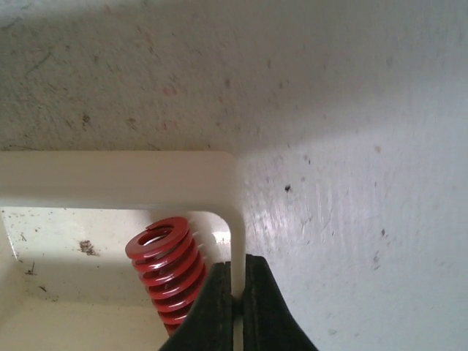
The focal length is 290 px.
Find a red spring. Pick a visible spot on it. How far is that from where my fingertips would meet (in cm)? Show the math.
Where the fingertips would meet: at (234, 272), depth ≈ 9.6 cm
Red spring: at (168, 262), depth ≈ 12.4 cm
Ahead = object depth - fingertip depth = 12.4 - 9.6 = 2.8 cm
Right of the fingertips ≈ -2.9 cm
Down from the fingertips ≈ 0.6 cm
Straight-line distance = √(ahead² + right² + down²) = √(2.8² + (-2.9)² + 0.6²) = 4.1 cm
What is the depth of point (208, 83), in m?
0.126
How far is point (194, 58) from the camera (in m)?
0.123
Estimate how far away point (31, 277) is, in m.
0.162
